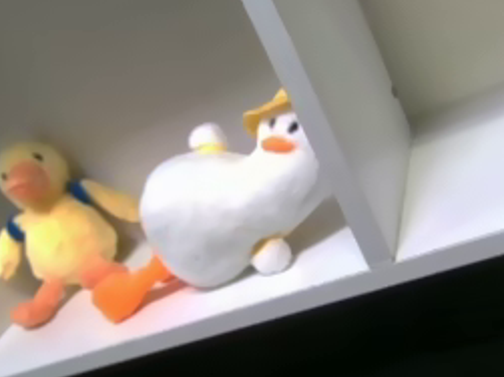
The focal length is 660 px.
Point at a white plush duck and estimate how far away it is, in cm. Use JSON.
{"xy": [223, 203], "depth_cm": 34.2}
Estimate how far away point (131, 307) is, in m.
0.395
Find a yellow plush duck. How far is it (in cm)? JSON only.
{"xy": [59, 229], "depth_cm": 45.7}
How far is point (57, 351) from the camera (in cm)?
40.5
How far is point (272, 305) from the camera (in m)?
0.338
